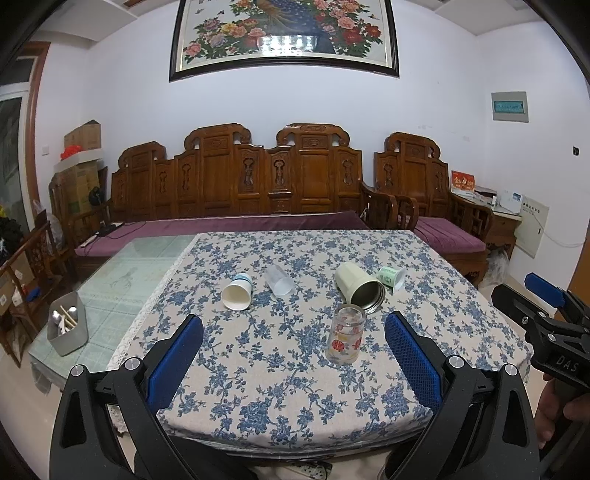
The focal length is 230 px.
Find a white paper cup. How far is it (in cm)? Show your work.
Position in the image: (238, 291)
Endpoints: (222, 290), (252, 293)
Apparent size = √((252 − 222)² + (293 − 290)²) = 30 px
True size ≈ 7.0 cm
Depth = focal length × true size / apparent size = 230 × 7.0 / 30 = 53.7 cm
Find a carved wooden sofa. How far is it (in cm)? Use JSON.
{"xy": [257, 184], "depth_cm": 153.9}
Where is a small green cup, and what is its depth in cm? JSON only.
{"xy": [391, 277], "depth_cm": 56.3}
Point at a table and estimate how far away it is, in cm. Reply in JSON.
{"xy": [257, 369], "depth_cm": 36.7}
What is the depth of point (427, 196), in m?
1.56
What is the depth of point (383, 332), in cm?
44.2
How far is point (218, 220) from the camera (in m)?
1.45
